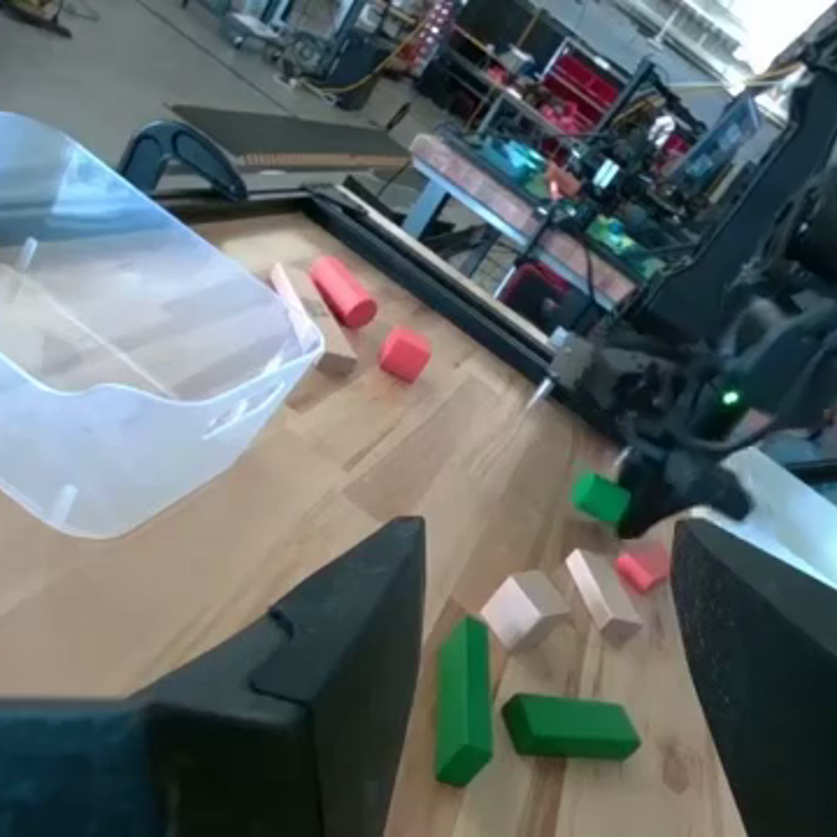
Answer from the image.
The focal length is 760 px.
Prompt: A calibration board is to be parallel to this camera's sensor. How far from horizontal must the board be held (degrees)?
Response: 64 degrees.

